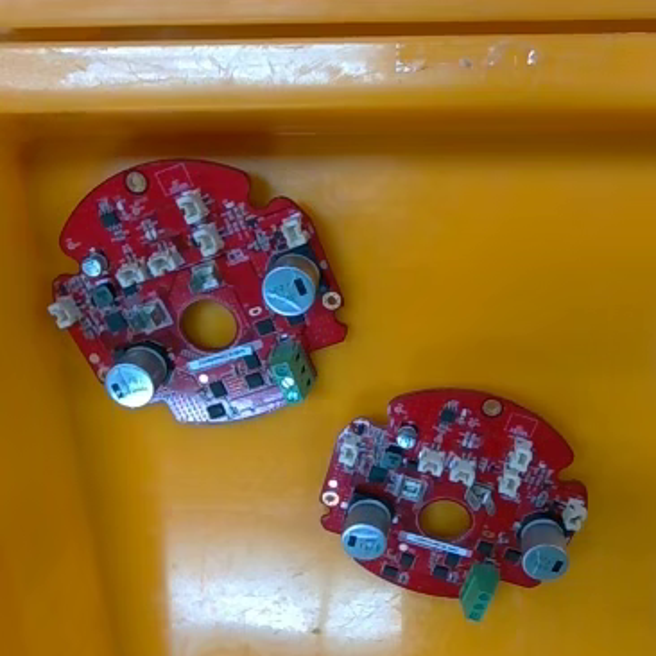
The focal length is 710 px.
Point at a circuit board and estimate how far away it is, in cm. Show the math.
Pixel: (138, 250)
Endpoints: (74, 272), (333, 312)
Size in the image = √((333 − 74)² + (312 − 272)²) = 262 px
Real size ≈ 8.5 cm
Depth = focal length × real size / size in the image = 710 × 8.5 / 262 = 23.0 cm
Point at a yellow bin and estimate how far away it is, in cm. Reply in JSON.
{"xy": [619, 142], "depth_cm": 21.9}
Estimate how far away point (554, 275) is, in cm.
23.3
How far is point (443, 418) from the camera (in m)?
0.24
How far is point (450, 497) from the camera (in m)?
0.25
